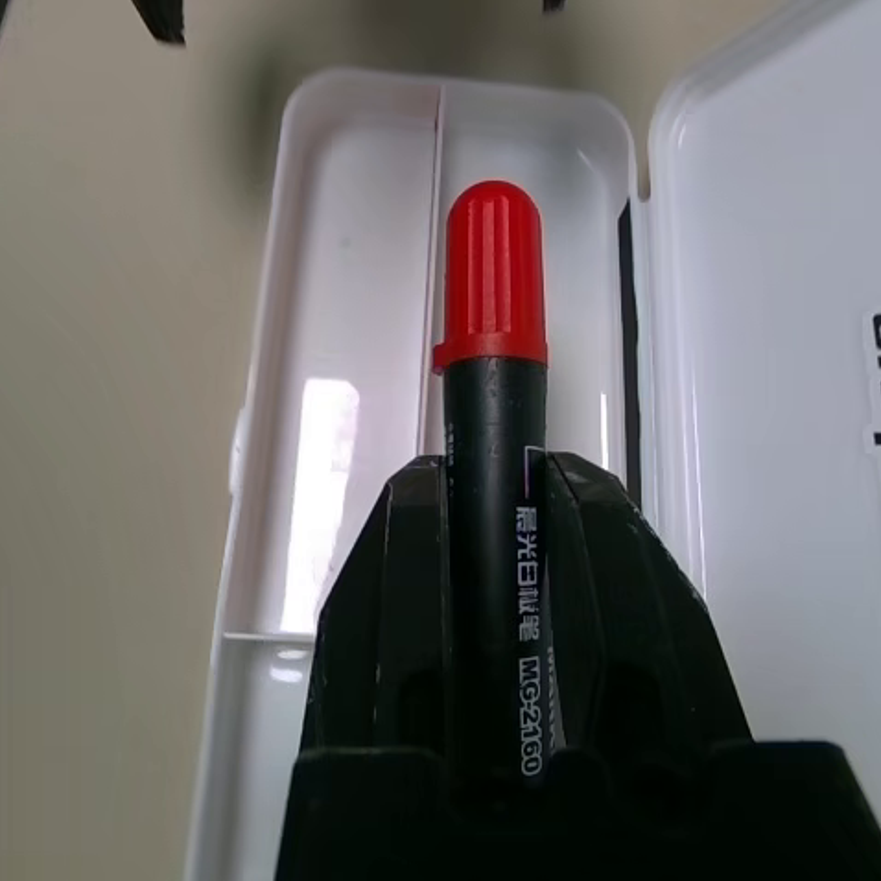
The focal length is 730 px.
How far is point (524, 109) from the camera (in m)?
0.187
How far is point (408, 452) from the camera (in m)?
0.165
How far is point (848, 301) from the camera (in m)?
0.135
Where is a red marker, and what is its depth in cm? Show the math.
Location: (494, 347)
Endpoints: (488, 181), (495, 782)
Apparent size = sqrt((495 - 488)^2 + (782 - 181)^2) = 601 px
Physical size: about 9.5 cm
Distance from the camera = focal length * physical size / apparent size = 730 * 9.5 / 601 = 11.5 cm
